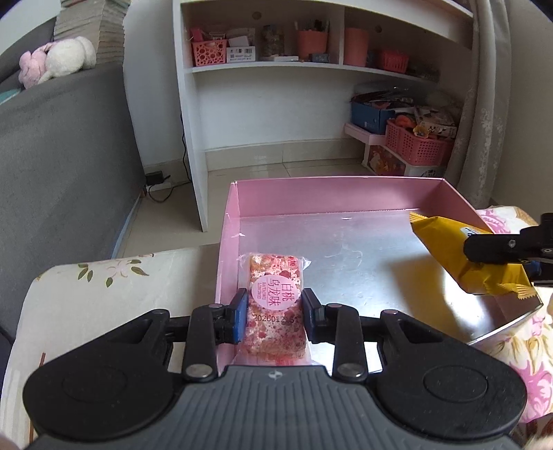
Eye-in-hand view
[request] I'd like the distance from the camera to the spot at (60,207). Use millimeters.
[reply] Roughly 363 millimeters from the viewpoint.
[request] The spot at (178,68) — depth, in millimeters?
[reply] Roughly 447 millimeters.
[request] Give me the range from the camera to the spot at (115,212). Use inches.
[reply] About 24.4 inches.
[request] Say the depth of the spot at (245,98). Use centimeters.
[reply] 88.5 centimeters from the camera.
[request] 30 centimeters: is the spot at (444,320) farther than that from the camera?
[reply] Nope.
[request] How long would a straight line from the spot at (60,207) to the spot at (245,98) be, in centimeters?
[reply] It's about 76.1 centimeters.
